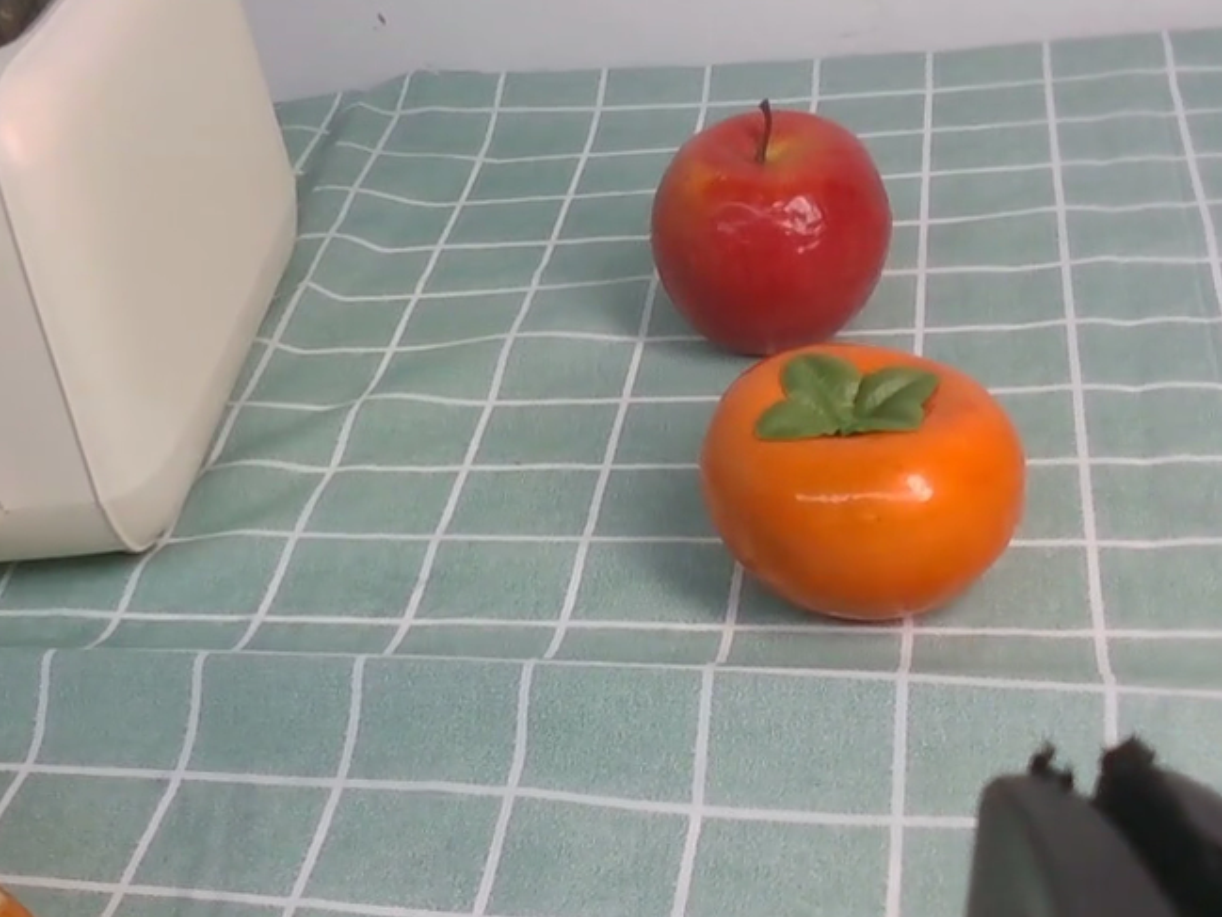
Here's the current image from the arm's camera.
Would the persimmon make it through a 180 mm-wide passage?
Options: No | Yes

Yes

